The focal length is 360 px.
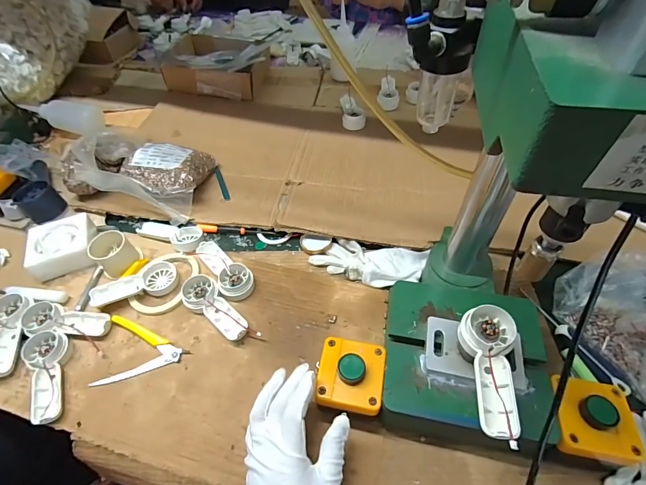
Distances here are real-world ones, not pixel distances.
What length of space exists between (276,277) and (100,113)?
56.8 cm

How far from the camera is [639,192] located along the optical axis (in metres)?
0.129

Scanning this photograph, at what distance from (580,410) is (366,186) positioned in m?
0.416

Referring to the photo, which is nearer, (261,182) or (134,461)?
(134,461)

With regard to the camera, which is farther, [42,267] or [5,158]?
[5,158]

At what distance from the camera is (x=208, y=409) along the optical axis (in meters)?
0.408

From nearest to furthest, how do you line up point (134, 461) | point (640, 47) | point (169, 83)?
point (640, 47) → point (134, 461) → point (169, 83)

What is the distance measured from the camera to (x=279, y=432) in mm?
326

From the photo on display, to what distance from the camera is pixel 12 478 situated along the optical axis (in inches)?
23.13

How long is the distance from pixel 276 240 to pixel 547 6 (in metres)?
0.462

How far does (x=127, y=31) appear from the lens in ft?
3.211

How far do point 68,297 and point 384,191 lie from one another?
0.508m

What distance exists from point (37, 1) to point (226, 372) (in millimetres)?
933

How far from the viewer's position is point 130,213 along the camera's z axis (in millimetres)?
588

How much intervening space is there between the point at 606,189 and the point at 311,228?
1.437 ft

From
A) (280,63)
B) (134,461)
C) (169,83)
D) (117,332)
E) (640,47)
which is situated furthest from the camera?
(280,63)

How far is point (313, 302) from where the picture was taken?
0.484 m

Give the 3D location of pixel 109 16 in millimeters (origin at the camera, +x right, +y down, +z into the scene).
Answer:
(-554, -586, 921)

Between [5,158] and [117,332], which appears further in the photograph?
[5,158]

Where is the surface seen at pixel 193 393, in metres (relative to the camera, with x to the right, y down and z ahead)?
(-0.154, 0.179, 0.420)

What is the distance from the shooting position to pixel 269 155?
27.26 inches

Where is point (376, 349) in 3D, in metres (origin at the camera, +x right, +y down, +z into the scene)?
(0.059, 0.117, 0.387)

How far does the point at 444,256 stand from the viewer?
458mm
